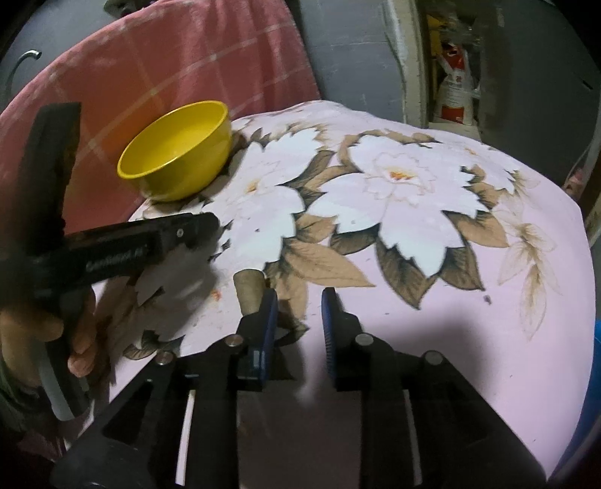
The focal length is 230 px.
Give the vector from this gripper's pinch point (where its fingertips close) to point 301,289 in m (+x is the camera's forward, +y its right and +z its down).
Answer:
(0.002, 0.002, -0.007)

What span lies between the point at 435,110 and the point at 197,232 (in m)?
1.489

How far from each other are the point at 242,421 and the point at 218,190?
0.196m

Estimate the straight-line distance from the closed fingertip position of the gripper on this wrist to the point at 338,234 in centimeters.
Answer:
4.7

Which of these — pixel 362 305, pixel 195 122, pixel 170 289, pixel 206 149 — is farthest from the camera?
pixel 195 122

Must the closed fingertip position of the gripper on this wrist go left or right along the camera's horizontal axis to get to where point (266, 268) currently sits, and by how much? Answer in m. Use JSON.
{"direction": "left", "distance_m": 0.020}

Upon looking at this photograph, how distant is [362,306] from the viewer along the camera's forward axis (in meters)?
0.112

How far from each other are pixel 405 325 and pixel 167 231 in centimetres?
13.3

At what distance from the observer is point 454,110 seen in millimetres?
950

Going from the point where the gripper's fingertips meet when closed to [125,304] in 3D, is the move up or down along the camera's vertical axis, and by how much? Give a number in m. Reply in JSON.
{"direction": "down", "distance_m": 0.019}

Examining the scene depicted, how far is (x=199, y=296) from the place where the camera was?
0.485ft

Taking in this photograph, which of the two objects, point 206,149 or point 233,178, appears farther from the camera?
point 233,178

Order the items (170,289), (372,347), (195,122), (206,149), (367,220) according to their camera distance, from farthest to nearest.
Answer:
(195,122)
(206,149)
(170,289)
(367,220)
(372,347)

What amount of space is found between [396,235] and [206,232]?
139mm

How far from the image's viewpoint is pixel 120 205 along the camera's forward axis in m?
0.230

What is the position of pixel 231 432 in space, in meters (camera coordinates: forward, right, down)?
(0.039, -0.015, 0.046)

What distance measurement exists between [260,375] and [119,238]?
87 millimetres

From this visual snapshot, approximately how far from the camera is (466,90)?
0.829m

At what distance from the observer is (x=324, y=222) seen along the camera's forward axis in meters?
0.147

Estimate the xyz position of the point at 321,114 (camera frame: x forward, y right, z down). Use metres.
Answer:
(0.216, 0.026, -0.131)

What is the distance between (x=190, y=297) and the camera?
148mm

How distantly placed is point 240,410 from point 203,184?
0.655 feet

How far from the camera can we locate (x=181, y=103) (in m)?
0.248

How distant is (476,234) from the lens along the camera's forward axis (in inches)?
3.75

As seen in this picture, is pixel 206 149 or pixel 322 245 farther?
pixel 206 149

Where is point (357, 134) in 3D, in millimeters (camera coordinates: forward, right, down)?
(166, 48, -83)

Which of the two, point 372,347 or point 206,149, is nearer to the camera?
point 372,347
